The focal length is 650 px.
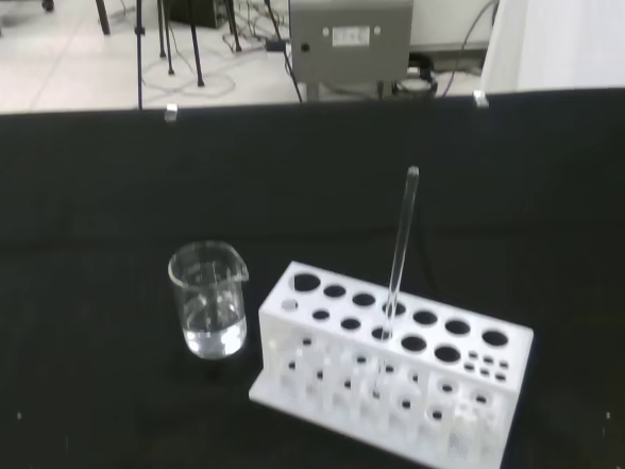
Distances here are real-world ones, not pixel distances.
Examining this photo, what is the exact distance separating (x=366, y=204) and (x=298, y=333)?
30.9cm

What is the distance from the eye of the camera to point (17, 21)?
334.5cm

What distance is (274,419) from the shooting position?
23.41 inches

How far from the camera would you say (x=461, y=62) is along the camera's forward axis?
9.375ft

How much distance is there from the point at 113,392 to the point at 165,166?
15.58 inches

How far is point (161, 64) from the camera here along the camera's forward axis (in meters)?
2.934

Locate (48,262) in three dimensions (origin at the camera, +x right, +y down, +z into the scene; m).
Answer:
(-0.313, 0.033, 0.771)

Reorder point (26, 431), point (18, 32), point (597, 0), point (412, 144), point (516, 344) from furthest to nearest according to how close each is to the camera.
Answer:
point (18, 32) > point (597, 0) > point (412, 144) > point (26, 431) > point (516, 344)

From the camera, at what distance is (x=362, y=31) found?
2394 millimetres

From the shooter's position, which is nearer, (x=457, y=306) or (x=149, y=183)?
(x=457, y=306)

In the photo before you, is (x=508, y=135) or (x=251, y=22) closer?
(x=508, y=135)

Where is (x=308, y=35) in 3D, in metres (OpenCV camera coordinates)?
(-0.014, -0.734, 2.407)

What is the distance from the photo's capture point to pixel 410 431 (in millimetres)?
570

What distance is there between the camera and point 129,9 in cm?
345.1

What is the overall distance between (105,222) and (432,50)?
229.0 centimetres

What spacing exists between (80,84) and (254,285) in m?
2.349

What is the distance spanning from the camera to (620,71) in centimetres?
130.4
